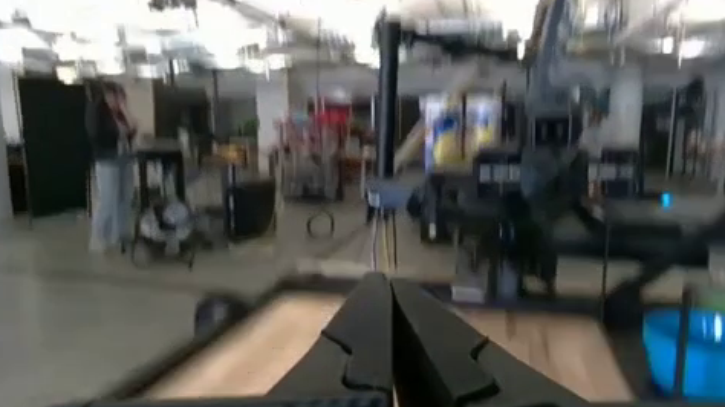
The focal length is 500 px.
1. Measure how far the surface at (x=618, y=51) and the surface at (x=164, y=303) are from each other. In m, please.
3.92 m.
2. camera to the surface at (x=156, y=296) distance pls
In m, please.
2.85 m.
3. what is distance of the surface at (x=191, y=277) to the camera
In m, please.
3.10 m.
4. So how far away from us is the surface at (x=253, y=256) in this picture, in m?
3.47 m.
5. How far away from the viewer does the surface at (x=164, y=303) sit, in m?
2.72 m.
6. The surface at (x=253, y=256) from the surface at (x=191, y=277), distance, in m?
0.49 m.
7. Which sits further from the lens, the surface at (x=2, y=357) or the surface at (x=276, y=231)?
The surface at (x=276, y=231).
